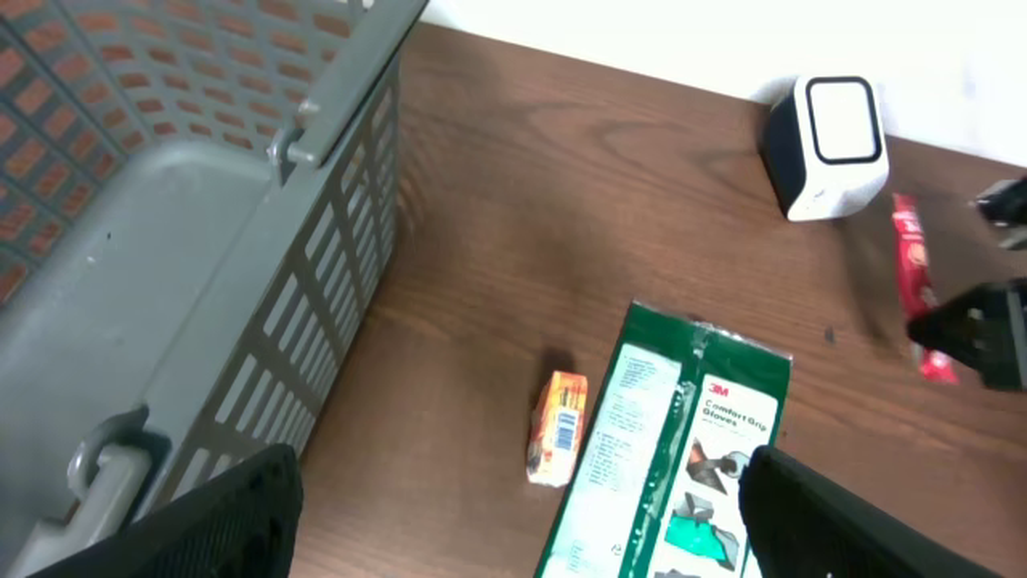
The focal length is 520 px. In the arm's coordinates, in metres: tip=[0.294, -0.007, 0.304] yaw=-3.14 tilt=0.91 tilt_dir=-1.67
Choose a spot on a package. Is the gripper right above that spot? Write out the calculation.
Package: at (557, 418)
Spot straight below the gripper: (453, 519)
Gap right in the image: about 0.067 m
Gap up in the image: about 0.064 m
Image right, in the arm's axes = (cos(yaw), sin(yaw)) = (cos(-3.14), sin(-3.14)) = (-1.000, -0.002)
Image up, in the arm's axes = (-sin(yaw), cos(yaw)) = (0.002, -1.000)
Move = gap right * image right + gap up * image up = 0.067 * (-1.000, -0.002) + 0.064 * (0.002, -1.000) = (-0.067, -0.064) m
New position = tip + move = (0.294, -0.007) + (-0.067, -0.064) = (0.227, -0.071) m
Length of the move = sqrt((-0.067)^2 + (-0.064)^2) = 0.093 m
Lined up (within 0.02 m)? 0.093 >= 0.02, so no
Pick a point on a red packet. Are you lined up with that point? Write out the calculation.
Red packet: at (915, 280)
Spot straight below the gripper: (453, 519)
Gap right in the image: about 0.347 m
Gap up in the image: about 0.172 m
Image right, in the arm's axes = (cos(yaw), sin(yaw)) = (cos(-3.14), sin(-3.14)) = (-1.000, -0.002)
Image up, in the arm's axes = (-sin(yaw), cos(yaw)) = (0.002, -1.000)
Move = gap right * image right + gap up * image up = 0.347 * (-1.000, -0.002) + 0.172 * (0.002, -1.000) = (-0.347, -0.173) m
New position = tip + move = (0.294, -0.007) + (-0.347, -0.173) = (-0.053, -0.180) m
Length of the move = sqrt((-0.347)^2 + (-0.173)^2) = 0.388 m
Lined up (within 0.02 m)? 0.388 >= 0.02, so no
